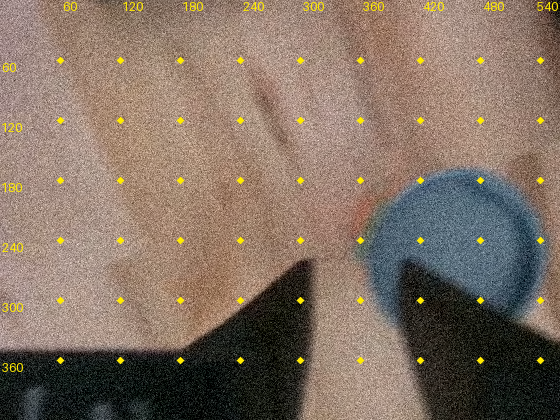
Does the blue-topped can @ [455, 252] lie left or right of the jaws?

right

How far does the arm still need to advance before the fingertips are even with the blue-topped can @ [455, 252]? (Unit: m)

about 0.027m

